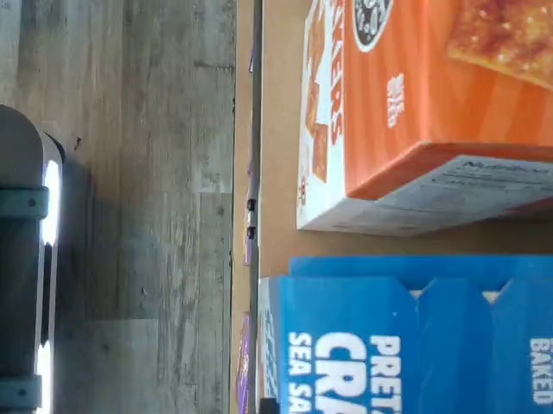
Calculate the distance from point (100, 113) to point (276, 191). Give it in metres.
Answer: 0.802
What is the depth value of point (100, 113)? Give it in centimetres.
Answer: 102.3
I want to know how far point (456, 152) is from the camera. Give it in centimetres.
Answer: 12.7
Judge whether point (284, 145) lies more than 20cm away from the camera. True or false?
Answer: True
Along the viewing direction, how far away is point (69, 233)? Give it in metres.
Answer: 0.989
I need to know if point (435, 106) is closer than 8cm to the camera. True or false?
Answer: False
